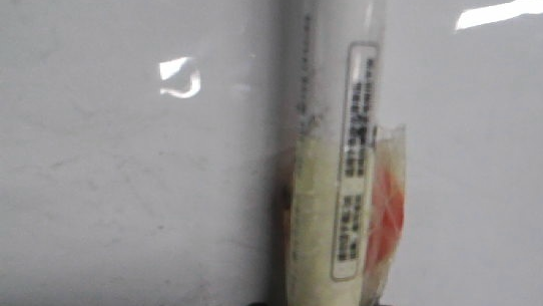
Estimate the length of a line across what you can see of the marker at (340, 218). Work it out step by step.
Actual size ≈ 1.5 cm
Opposite edges: (291, 216), (369, 220)
Size in the image = √((369 - 291)² + (220 - 216)²) = 78 px
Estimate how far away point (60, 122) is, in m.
0.092
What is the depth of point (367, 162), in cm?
8.8
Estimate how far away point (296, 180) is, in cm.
9.1
